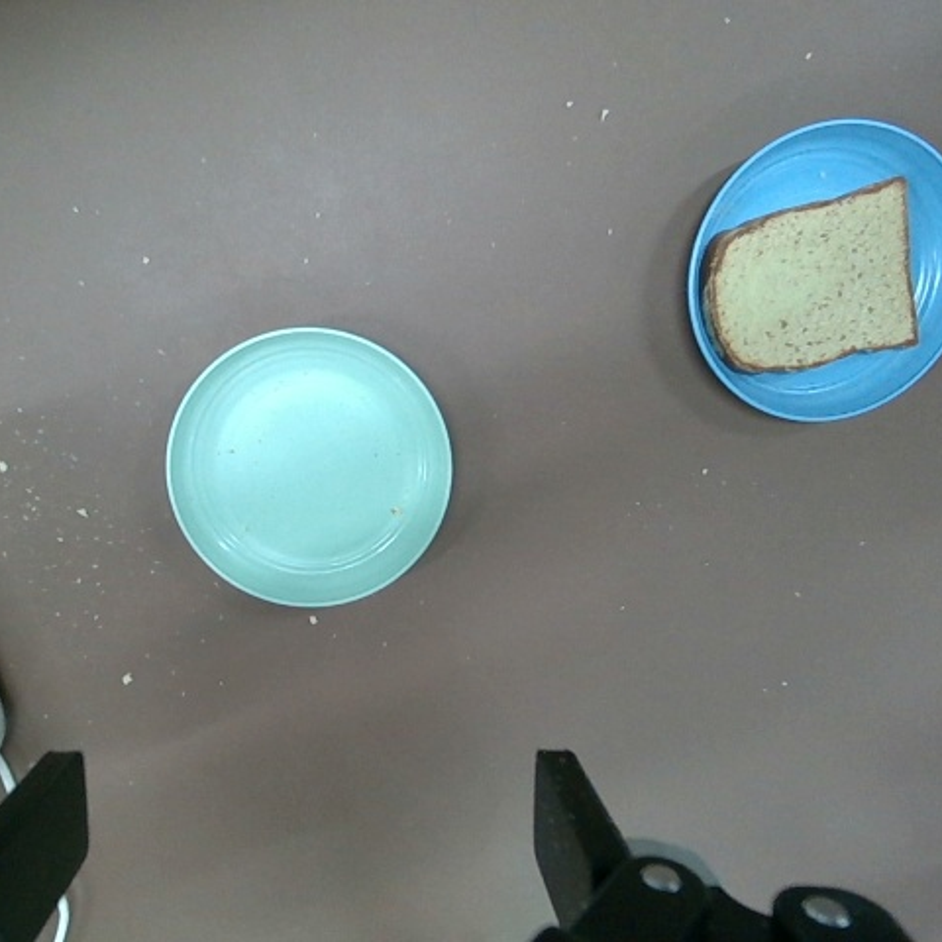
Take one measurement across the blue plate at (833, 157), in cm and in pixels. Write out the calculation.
Physical span: about 19.8 cm
Edges: (833, 120), (833, 418)
Apparent span = 418 - 120 = 298 px
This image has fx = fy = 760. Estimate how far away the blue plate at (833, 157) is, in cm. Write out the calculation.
Depth = focal length * physical span / apparent span = 760 * 19.8 / 298 = 50.5 cm
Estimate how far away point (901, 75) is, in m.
0.508
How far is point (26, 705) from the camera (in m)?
0.588
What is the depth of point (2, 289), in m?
0.521
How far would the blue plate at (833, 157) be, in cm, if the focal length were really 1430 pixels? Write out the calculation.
Depth = focal length * physical span / apparent span = 1430 * 19.8 / 298 = 95.0 cm
